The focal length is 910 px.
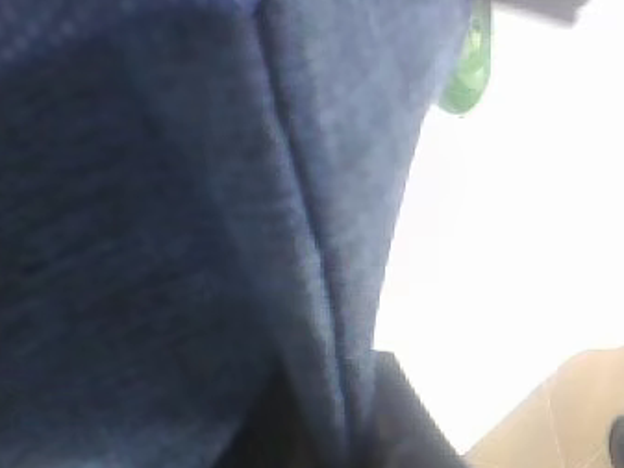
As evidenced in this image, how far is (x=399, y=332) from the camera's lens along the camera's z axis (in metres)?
0.410

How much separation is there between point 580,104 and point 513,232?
78mm

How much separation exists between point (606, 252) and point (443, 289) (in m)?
0.131

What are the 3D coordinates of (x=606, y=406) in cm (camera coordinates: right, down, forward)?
(57.5, 33.4, 180.5)

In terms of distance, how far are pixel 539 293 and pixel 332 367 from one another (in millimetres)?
394

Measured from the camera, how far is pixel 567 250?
0.481 metres

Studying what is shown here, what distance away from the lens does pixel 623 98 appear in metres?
0.490

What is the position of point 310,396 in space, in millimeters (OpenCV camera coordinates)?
(0, 18, 100)

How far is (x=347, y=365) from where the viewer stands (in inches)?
3.79

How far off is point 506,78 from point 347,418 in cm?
35.0

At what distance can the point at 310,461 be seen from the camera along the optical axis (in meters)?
0.091

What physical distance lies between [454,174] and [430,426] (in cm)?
32.6

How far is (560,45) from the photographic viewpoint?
0.446 meters

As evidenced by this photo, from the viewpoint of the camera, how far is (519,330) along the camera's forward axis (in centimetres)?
46.6

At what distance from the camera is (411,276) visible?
16.08 inches

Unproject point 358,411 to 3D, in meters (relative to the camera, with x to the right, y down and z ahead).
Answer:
(0.005, 0.019, 0.099)

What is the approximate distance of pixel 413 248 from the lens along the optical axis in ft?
1.332
